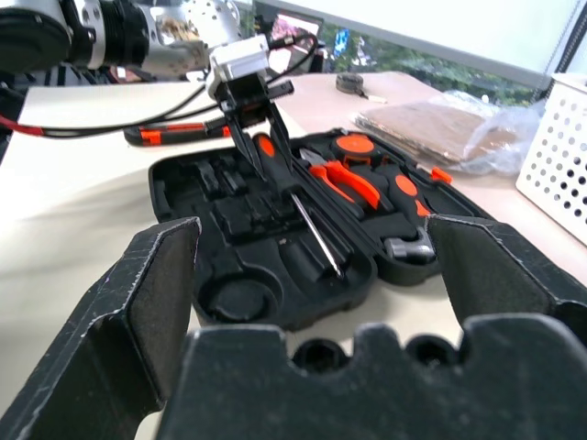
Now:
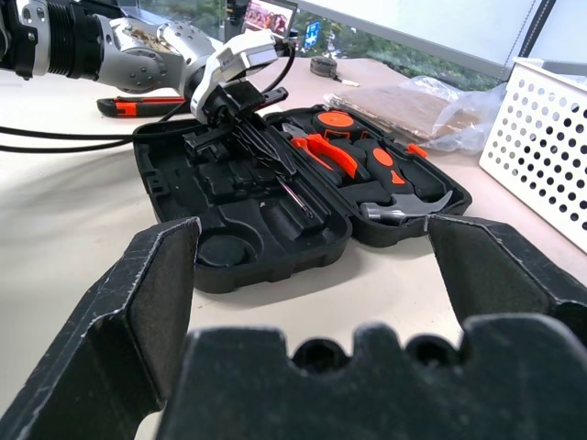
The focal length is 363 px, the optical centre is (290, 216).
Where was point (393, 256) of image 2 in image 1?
[421, 297]
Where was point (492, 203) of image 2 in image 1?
[530, 232]
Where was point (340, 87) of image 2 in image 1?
[367, 105]
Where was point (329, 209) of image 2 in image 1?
[352, 246]
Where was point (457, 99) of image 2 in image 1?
[491, 116]
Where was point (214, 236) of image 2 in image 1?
[231, 282]
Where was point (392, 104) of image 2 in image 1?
[420, 123]
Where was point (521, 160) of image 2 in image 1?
[563, 185]
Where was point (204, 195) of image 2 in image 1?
[221, 233]
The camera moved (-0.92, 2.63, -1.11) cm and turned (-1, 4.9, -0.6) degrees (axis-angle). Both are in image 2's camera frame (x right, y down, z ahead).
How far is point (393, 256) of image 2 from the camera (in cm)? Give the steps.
Match in image 1: (421, 297)
Lens distortion: small
Without the rotation = (421, 297) rotated by (1, -4.9, 0.6) degrees = (386, 289)
Shift in y = 289 - 256 = 33 px
Pixels from centre = 289 - 216 = 73 px
Depth = (focal length * move down - pixels from centre * move ahead) / shift = (363 * 2.63 - 73 * (-1.11)) / 33 = (954.69 - (-81.03)) / 33 = 1035.72 / 33 = 31.4 cm
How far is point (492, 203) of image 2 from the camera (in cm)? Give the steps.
Match in image 1: (530, 232)
Lens distortion: small
Without the rotation = (530, 232) rotated by (1, -4.9, 0.6) degrees = (487, 227)
Shift in y = 227 - 203 = 24 px
Pixels from centre = 227 - 216 = 11 px
Depth = (focal length * move down - pixels from centre * move ahead) / shift = (363 * 2.63 - 11 * (-1.11)) / 24 = (954.69 - (-12.21)) / 24 = 966.9 / 24 = 40.3 cm
